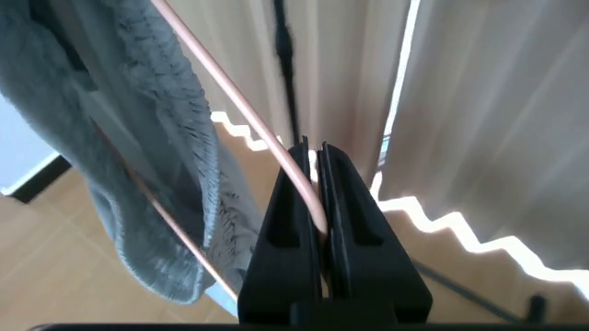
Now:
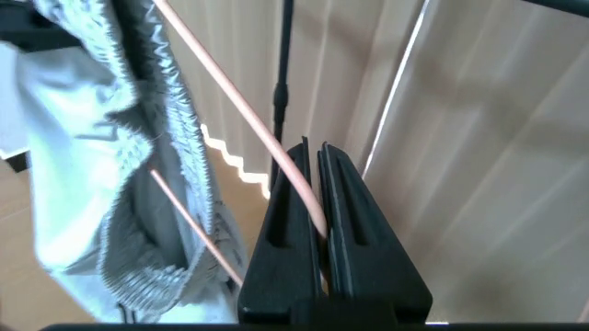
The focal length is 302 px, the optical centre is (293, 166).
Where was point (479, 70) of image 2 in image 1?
out of view
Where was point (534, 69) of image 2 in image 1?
out of view
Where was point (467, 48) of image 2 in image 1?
out of view
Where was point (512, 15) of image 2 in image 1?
out of view
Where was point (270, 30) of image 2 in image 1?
out of view
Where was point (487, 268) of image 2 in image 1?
[561, 176]
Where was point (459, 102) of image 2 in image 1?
out of view
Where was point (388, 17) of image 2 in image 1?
out of view
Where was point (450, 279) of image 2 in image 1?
[513, 198]
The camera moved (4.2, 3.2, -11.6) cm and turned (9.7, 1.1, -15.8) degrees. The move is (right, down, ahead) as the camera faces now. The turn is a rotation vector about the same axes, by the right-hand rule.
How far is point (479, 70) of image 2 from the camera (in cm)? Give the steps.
Same point in image 1: out of view, so can't triangulate
Depth ≈ 54.6 cm
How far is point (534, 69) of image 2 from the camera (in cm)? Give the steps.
Same point in image 1: out of view, so can't triangulate
Depth ≈ 49.3 cm
